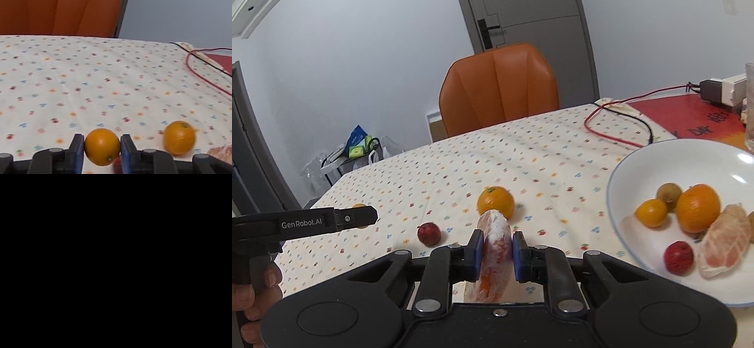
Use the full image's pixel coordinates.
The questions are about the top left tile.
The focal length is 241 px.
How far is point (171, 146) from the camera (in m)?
0.254
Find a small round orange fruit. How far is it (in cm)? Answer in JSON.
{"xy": [102, 147], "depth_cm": 13.7}
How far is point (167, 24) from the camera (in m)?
1.495
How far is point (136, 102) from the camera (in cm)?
33.8
